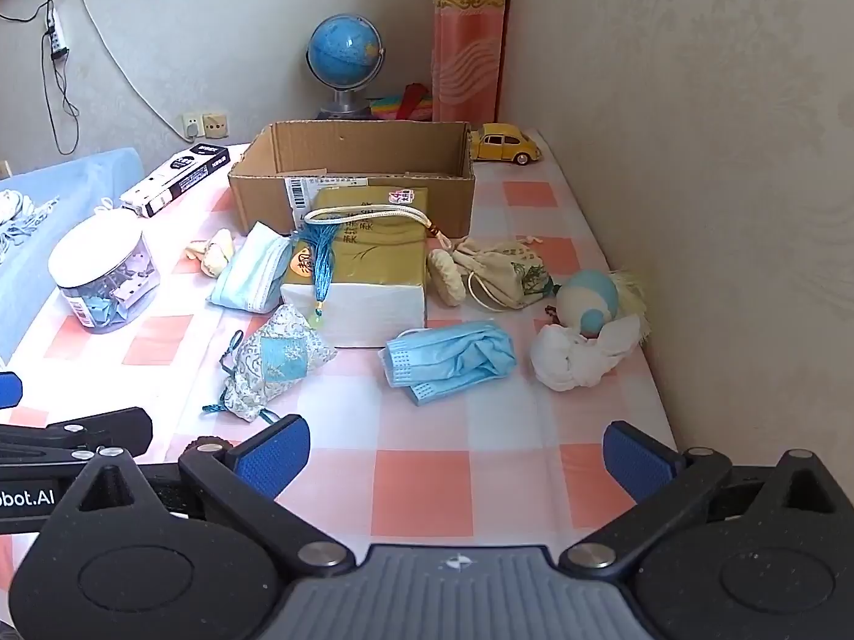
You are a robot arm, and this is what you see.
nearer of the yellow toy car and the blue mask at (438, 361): the blue mask
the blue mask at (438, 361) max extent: 8.4 centimetres
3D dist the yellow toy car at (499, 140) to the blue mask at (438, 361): 35.9 centimetres
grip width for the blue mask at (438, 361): 4.2 centimetres
